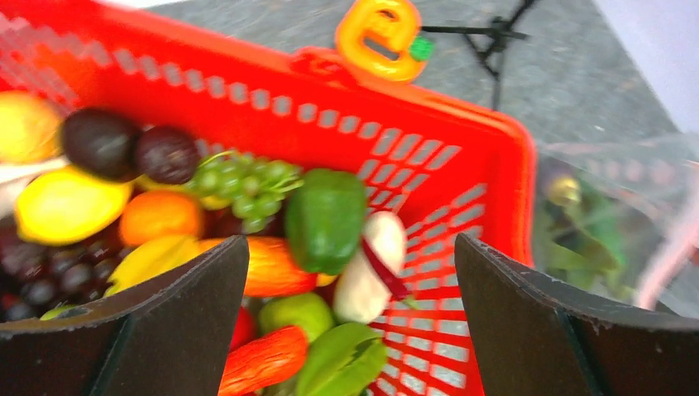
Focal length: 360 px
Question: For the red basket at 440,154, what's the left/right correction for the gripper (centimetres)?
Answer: 6.8 to the right

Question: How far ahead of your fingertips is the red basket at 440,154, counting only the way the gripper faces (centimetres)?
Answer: 11.7

